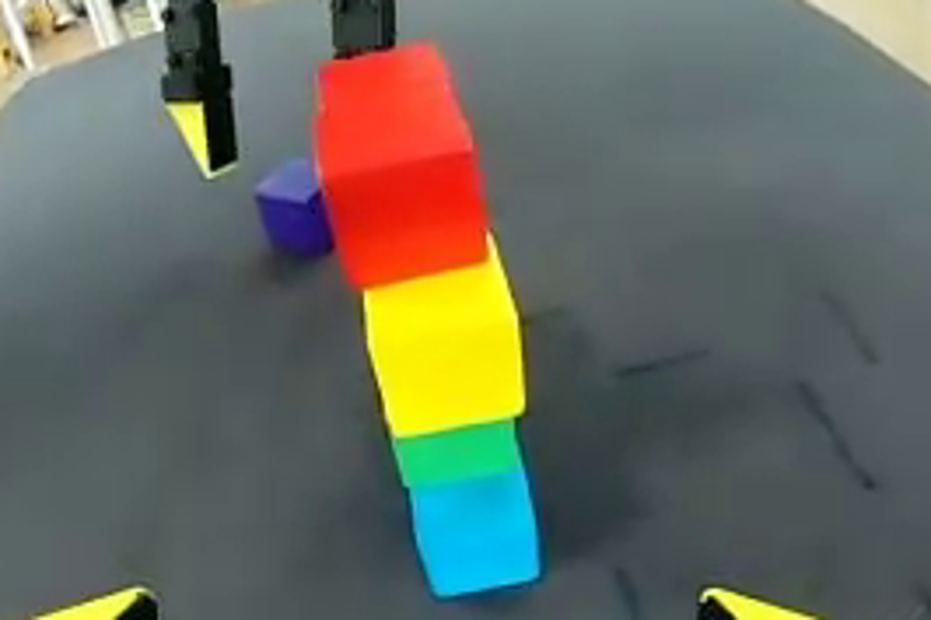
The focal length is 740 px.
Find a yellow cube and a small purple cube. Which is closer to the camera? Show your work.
Yellow cube: at (442, 331), depth ≈ 14.7 cm
Small purple cube: at (295, 211), depth ≈ 30.7 cm
Depths: 14.7 < 30.7
Closer: yellow cube
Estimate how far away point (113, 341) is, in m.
0.300
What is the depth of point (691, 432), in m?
0.226
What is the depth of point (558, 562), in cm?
20.1
